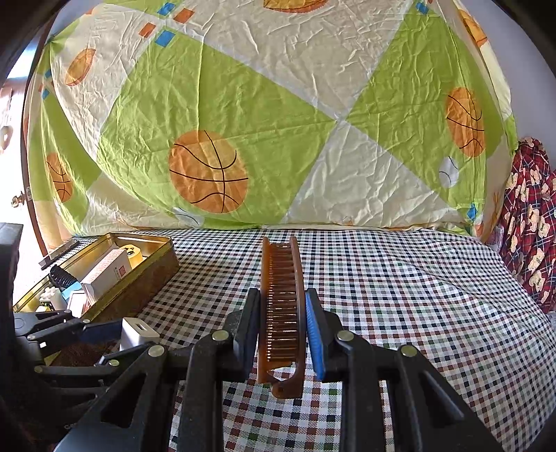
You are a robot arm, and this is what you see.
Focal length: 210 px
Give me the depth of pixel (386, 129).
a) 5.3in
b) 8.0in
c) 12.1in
c) 12.1in
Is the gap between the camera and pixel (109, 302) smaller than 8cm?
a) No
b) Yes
a) No
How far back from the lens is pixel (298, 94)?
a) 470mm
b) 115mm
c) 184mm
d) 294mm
d) 294mm
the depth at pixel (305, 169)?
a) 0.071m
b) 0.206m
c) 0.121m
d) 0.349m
d) 0.349m
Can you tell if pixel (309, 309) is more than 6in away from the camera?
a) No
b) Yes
a) No
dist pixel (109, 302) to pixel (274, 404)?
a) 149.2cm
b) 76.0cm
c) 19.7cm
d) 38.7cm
c) 19.7cm
